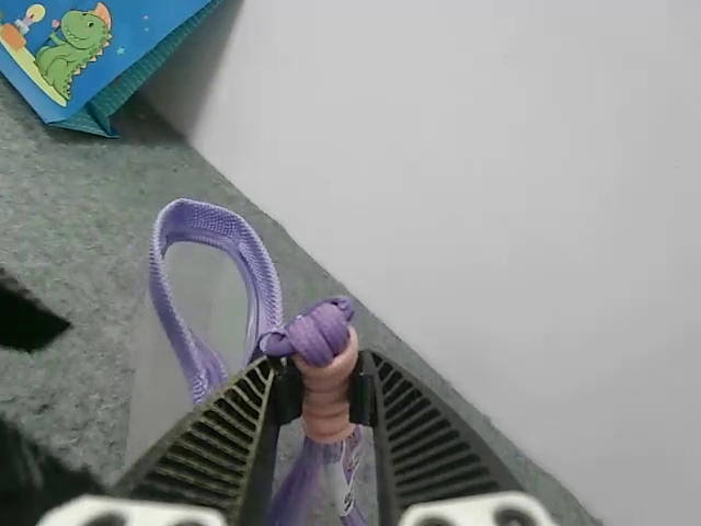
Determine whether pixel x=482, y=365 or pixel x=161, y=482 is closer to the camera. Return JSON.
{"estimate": "pixel x=161, y=482"}
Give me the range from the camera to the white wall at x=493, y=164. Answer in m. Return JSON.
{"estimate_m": 0.46}
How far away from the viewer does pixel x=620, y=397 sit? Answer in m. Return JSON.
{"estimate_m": 0.46}
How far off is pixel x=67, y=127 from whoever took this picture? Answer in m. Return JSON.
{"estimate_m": 0.52}
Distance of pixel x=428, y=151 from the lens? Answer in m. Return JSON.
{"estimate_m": 0.49}
